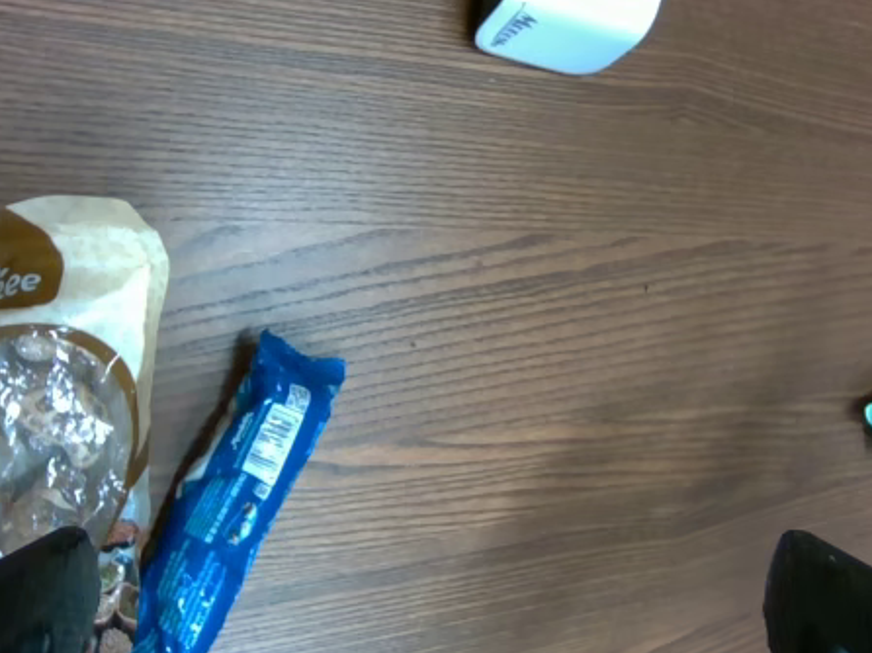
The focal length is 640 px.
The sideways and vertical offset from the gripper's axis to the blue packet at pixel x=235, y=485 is 86 mm left and 117 mm down.
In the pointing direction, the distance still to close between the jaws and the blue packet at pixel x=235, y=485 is 163 mm.
